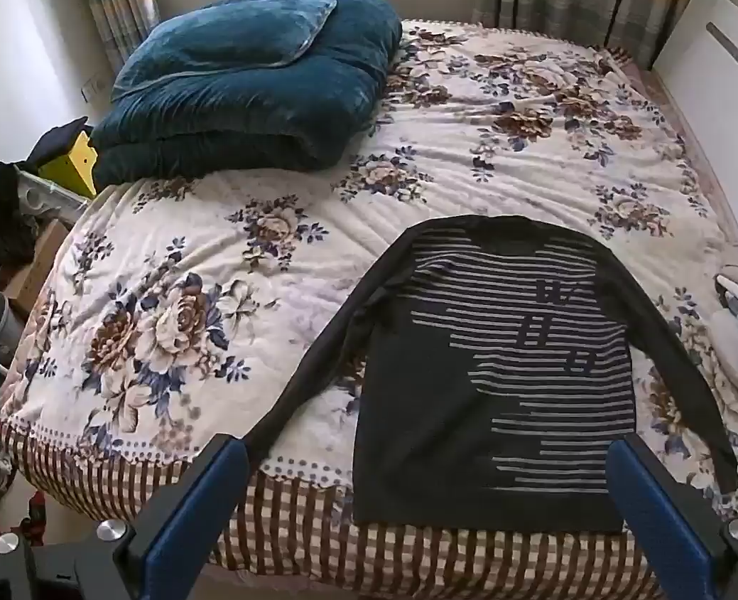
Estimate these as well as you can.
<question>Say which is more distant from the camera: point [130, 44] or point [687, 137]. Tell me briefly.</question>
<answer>Point [130, 44] is more distant.</answer>
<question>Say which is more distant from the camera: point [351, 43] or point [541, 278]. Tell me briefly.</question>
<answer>Point [351, 43] is more distant.</answer>
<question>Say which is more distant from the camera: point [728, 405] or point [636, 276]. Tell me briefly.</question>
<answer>Point [636, 276] is more distant.</answer>
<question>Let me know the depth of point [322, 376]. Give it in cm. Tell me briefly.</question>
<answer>Estimated at 74.9cm.</answer>
